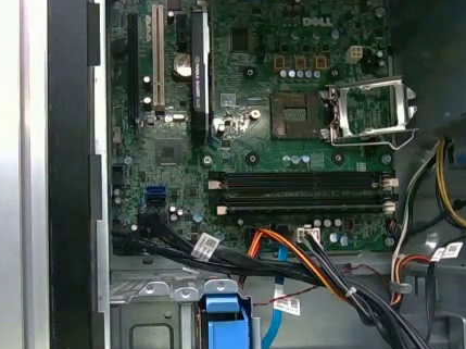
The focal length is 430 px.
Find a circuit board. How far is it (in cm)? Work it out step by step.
Location: (279, 45)
Edge pixels: (249, 0), (252, 232)
Span in pixels = sqrt((252 - 249)^2 + (232 - 0)^2) = 232 px
Actual span: about 20.4 cm
Distance from the camera = focal length * actual span / span in pixels = 430 * 20.4 / 232 = 37.8 cm
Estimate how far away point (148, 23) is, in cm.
36.4
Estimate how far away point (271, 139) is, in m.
0.37
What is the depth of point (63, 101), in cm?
20.3
